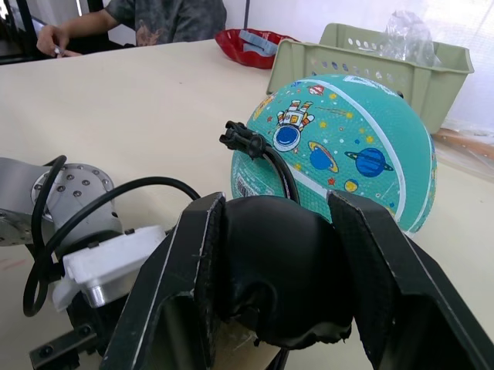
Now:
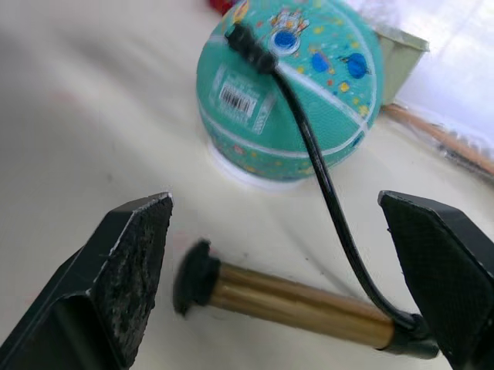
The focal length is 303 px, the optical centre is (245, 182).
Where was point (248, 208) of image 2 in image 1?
hidden
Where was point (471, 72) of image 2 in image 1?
out of view
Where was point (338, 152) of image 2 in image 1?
hidden
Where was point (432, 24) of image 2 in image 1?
[468, 26]
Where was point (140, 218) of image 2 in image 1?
on the gripper
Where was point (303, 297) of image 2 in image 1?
out of view
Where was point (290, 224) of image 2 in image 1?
hidden
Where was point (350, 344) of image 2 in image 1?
out of view
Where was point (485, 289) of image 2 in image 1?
on the gripper
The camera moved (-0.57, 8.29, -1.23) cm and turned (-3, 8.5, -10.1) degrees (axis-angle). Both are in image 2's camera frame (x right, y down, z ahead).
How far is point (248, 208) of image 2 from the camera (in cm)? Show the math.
Match in image 1: hidden, so can't triangulate
Estimated depth ≈ 26.2 cm
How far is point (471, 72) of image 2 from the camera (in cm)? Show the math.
Match in image 1: out of view, so can't triangulate
Estimated depth ≈ 65.8 cm
